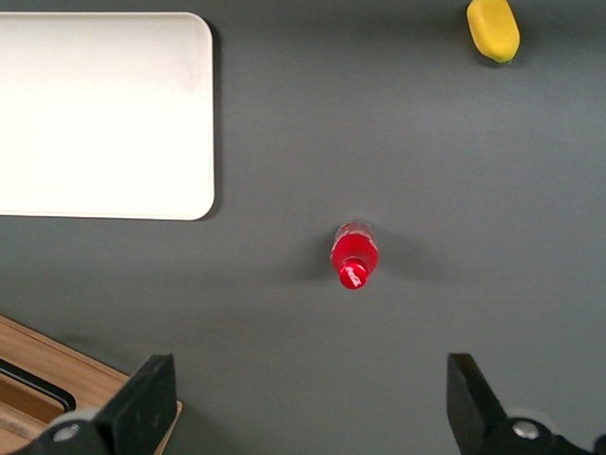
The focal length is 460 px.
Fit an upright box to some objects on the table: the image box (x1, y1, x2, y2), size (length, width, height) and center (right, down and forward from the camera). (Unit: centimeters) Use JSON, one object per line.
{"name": "red bottle", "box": [331, 221, 378, 289], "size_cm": [4.8, 3.6, 19.1], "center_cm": [5.9, 2.3, 53.1]}

